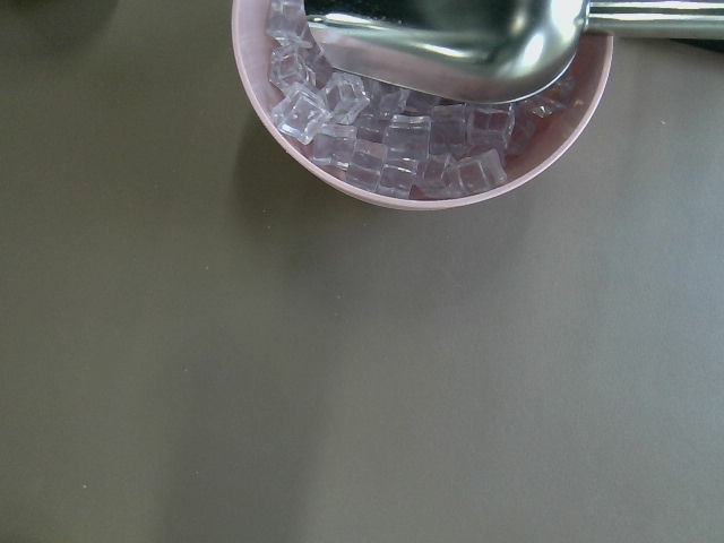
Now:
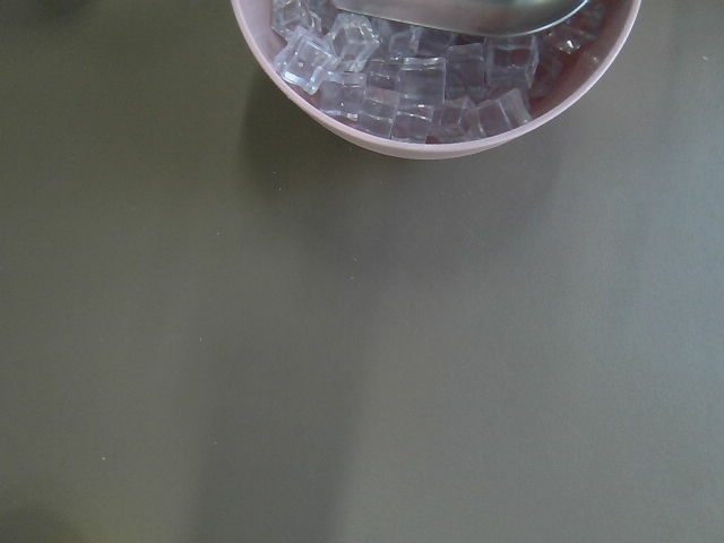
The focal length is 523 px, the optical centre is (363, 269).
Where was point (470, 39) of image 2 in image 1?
[453, 102]
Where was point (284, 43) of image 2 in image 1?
[281, 96]
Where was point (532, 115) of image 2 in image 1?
[508, 174]
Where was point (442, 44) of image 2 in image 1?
[428, 104]
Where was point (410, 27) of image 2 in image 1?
[399, 89]
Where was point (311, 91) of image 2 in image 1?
[305, 141]
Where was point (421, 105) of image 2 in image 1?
[406, 159]
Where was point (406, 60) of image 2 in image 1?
[394, 117]
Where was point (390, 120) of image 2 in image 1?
[378, 172]
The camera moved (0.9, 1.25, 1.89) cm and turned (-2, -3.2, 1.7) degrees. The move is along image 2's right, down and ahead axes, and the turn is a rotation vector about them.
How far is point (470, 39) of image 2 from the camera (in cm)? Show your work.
Same point in image 1: (453, 102)
Lens distortion: small
With the camera's turn undone = (453, 102) rotated by (2, 3.2, -1.7) degrees = (479, 77)
Disparity in y = 77 − 39 = 38 px
Pixels from centre = 77 − 269 = -192 px
Depth = (focal length × move down − pixels from centre × move ahead) / disparity = (523 × 1.25 − (-192) × 1.89) / 38 = (653.75 − (-362.88)) / 38 = 1016.63 / 38 = 26.8 cm
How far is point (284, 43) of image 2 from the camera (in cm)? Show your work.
Same point in image 1: (281, 96)
Lens distortion: small
With the camera's turn undone = (281, 96) rotated by (2, 3.2, -1.7) degrees = (305, 79)
Disparity in y = 79 − 43 = 36 px
Pixels from centre = 79 − 269 = -190 px
Depth = (focal length × move down − pixels from centre × move ahead) / disparity = (523 × 1.25 − (-190) × 1.89) / 36 = (653.75 − (-359.1)) / 36 = 1012.85 / 36 = 28.1 cm
